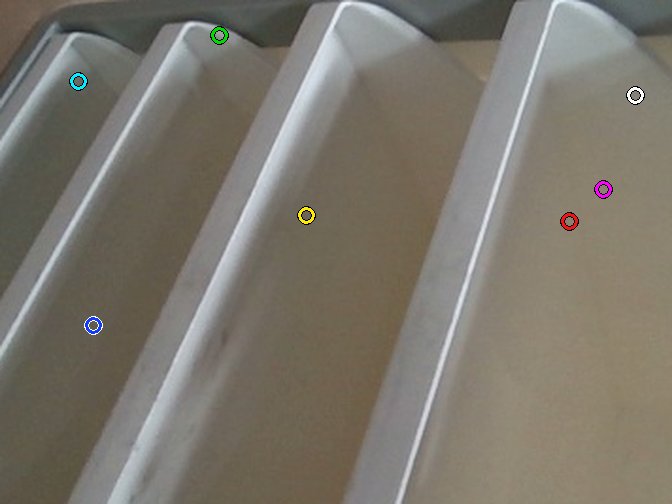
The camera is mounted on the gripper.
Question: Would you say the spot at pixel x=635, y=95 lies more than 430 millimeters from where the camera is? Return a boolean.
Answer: false

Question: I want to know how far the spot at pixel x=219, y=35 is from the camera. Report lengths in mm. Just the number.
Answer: 268

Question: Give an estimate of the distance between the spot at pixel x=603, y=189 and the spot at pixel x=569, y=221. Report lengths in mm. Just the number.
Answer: 14

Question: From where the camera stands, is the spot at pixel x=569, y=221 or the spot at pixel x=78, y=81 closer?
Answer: spot at pixel x=569, y=221

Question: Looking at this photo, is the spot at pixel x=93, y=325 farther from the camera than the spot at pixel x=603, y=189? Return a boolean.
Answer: true

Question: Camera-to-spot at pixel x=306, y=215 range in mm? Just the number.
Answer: 214

